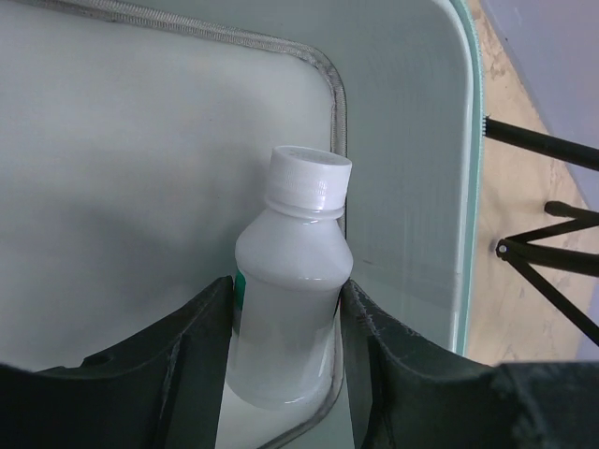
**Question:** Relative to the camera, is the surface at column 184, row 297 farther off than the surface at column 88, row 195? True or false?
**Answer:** true

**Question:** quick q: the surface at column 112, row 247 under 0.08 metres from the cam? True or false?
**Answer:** false

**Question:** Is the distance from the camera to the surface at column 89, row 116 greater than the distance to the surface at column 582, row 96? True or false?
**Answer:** false

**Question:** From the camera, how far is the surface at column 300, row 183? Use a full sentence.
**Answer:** Along the camera's viewing axis, the surface at column 300, row 183 is 0.119 metres out.

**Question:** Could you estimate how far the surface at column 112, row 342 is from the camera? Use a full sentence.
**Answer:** By my estimate, the surface at column 112, row 342 is 0.142 metres from the camera.

